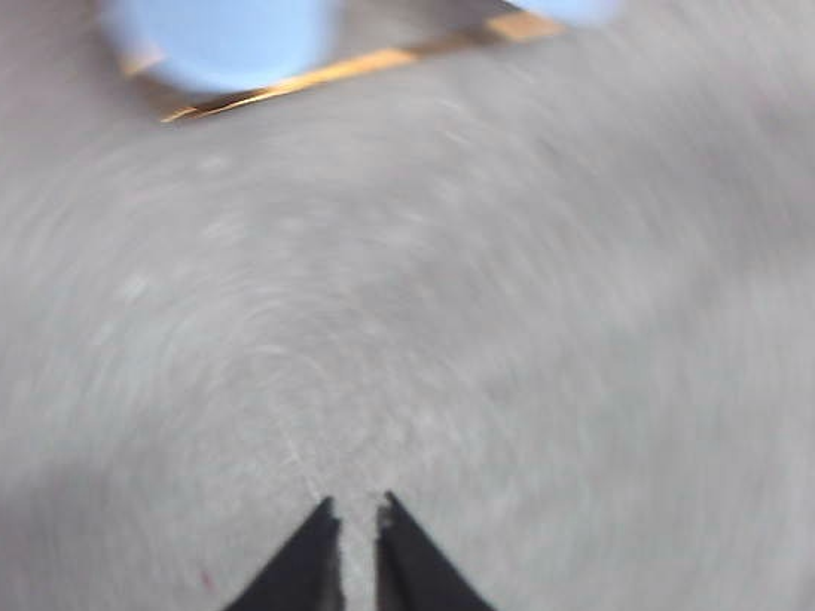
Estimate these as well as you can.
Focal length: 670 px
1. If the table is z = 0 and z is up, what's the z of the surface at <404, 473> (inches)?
0.0
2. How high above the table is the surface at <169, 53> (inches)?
2.0
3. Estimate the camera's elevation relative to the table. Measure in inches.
10.2
